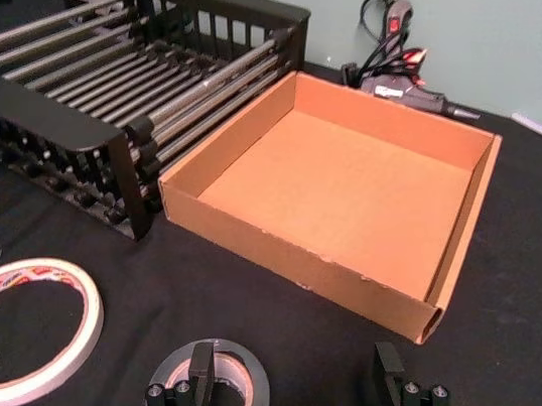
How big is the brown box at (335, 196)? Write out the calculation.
True size ≈ 20.1 cm
Opposite edges: (196, 148), (468, 243)
Size in the image = √((468 - 196)² + (243 - 148)²) = 288 px
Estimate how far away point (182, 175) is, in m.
0.288
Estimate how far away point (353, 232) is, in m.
0.302
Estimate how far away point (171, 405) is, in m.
0.152
